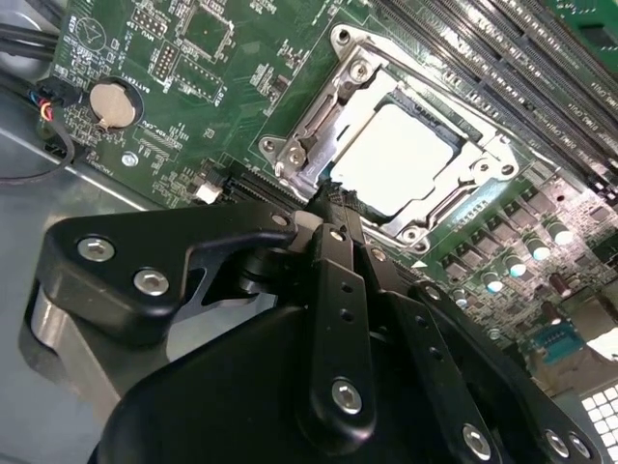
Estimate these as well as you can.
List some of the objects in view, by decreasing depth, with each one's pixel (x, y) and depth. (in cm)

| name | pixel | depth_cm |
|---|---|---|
| black cable | [17, 87] | 18.4 |
| black cable | [30, 52] | 17.0 |
| black cable | [24, 34] | 16.7 |
| green motherboard | [210, 79] | 16.2 |
| black memory slot | [527, 128] | 15.7 |
| black memory slot | [499, 74] | 14.9 |
| black memory slot | [525, 59] | 14.5 |
| black memory slot | [552, 62] | 14.5 |
| black memory slot | [554, 40] | 14.0 |

